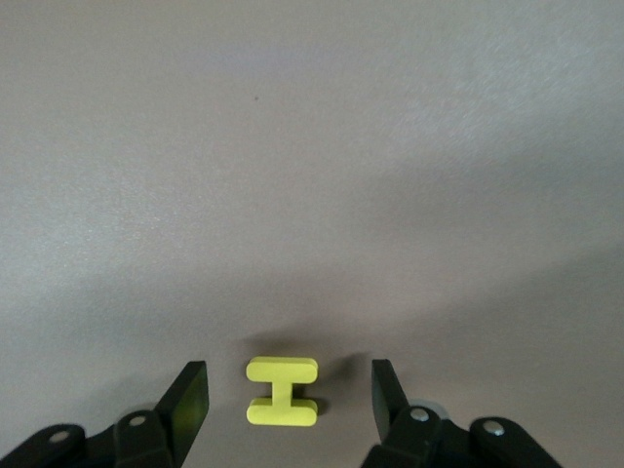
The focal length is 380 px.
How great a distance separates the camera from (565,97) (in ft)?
0.516

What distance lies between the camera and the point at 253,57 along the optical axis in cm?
16.2

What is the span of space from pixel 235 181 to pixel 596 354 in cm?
17.8

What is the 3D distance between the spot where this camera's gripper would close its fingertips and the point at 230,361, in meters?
0.030

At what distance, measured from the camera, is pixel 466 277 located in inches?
6.53

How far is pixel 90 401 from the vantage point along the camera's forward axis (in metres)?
0.180

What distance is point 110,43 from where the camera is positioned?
164mm

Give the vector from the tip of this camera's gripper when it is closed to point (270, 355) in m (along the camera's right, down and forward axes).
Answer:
(-0.009, -0.005, 0.009)

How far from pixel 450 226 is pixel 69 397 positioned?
0.643ft

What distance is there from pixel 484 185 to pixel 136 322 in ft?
0.553

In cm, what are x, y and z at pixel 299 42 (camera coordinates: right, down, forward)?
(-0.6, -8.3, 16.1)

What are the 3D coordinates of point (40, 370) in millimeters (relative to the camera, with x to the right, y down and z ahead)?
(-131, 65, 179)

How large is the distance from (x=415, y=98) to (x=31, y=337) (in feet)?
0.685

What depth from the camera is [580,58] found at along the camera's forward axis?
0.511 feet

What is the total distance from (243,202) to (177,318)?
0.062 m

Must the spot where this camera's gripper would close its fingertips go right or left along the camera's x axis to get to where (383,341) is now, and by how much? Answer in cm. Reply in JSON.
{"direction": "right", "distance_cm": 4.2}

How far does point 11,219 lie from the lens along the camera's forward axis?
0.174 metres

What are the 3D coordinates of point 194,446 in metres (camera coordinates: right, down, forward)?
(-0.057, 0.100, 0.179)

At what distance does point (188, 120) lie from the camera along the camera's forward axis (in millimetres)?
166

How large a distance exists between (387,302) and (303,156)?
0.075 m

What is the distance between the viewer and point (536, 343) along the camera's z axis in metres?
0.167

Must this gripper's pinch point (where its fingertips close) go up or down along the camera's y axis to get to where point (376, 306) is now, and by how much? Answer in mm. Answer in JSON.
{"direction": "up", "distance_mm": 28}
